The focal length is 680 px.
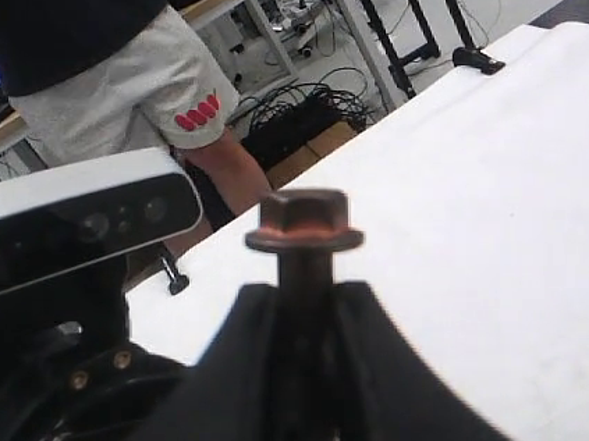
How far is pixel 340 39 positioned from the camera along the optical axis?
10.101 feet

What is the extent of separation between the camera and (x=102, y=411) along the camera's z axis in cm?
19.2

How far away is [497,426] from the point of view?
412 mm

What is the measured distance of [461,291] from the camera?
19.92 inches

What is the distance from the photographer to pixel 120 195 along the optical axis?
8.04 inches

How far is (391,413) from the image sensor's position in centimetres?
8.0

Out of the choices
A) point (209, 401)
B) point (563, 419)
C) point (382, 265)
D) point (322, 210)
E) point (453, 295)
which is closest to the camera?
point (209, 401)

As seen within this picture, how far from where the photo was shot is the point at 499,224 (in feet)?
1.770

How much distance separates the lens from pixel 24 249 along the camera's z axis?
7.69 inches

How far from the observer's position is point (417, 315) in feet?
1.673

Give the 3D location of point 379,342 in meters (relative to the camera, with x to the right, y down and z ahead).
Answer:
(0.012, 0.017, 0.096)

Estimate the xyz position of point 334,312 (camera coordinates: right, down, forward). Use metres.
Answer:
(0.006, 0.014, 0.109)

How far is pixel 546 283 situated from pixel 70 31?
100.4 cm

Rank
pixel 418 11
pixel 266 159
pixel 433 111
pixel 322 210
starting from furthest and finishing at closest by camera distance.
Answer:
1. pixel 418 11
2. pixel 266 159
3. pixel 433 111
4. pixel 322 210

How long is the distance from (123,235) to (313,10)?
3.267m

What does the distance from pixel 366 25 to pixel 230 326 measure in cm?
203.0

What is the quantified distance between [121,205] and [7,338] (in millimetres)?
50

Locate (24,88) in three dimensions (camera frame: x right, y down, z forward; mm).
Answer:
(-508, -249, 1274)

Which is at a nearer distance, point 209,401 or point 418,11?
point 209,401

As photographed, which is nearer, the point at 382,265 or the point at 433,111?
the point at 382,265

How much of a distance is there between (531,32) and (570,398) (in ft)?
1.580

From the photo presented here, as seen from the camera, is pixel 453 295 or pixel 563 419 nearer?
pixel 563 419

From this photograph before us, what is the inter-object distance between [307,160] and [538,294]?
159.8 cm
